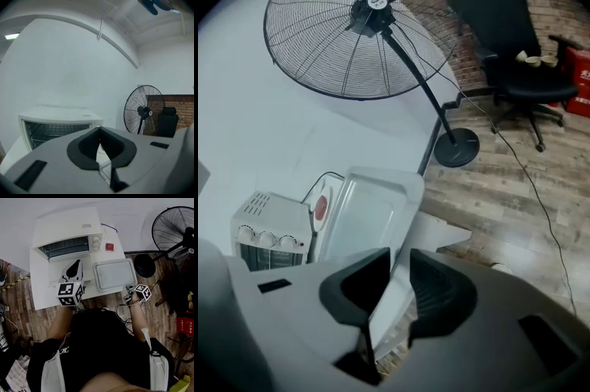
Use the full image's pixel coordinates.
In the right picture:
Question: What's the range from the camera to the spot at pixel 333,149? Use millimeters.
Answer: Approx. 520mm

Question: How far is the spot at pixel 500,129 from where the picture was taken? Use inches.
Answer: Approx. 26.6in

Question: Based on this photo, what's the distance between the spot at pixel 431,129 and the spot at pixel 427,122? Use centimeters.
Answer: Approx. 8.3cm

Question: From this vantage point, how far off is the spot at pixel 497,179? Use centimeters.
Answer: Approx. 63.4cm

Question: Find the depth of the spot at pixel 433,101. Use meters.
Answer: Approx. 0.527m

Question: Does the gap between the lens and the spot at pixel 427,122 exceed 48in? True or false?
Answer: False

